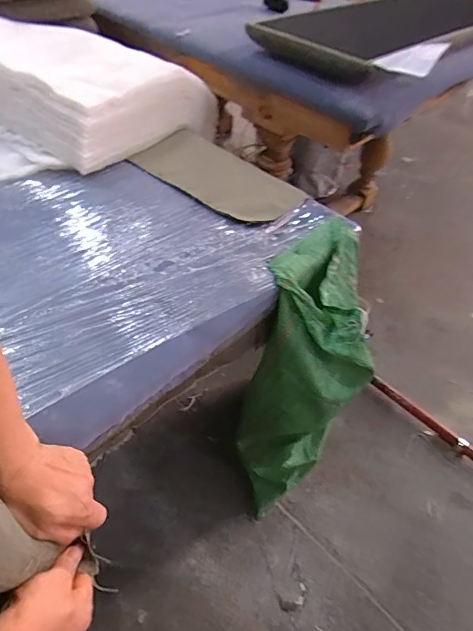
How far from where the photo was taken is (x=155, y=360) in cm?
58.9

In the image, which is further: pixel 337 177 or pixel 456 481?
pixel 337 177

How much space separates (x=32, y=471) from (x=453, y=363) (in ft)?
4.435

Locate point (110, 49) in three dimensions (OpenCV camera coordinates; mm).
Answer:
(-342, -724, 1076)

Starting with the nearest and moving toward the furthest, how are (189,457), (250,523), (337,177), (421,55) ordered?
1. (421,55)
2. (250,523)
3. (189,457)
4. (337,177)

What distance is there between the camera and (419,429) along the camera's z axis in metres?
1.197

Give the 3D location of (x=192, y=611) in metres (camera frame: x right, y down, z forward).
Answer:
(-0.100, 0.678, 0.905)

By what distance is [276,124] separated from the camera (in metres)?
1.156

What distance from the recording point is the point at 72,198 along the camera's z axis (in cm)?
83.4

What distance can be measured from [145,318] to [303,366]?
0.315m

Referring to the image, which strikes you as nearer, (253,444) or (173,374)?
(173,374)

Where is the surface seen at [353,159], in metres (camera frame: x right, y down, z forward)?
(0.562, -0.749, 1.904)

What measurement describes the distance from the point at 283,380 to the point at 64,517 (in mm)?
474

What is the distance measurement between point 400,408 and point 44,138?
1214mm

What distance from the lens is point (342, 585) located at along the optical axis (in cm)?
94.8

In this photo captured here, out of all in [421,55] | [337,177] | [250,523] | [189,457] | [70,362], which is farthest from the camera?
[337,177]

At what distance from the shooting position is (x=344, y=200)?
1964 mm

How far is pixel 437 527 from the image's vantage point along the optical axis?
1.043m

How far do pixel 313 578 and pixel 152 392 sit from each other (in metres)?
0.717

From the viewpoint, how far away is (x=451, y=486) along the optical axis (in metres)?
1.109

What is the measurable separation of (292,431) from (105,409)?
1.530 ft

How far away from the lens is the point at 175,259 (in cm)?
71.9

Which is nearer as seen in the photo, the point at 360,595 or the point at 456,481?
the point at 360,595
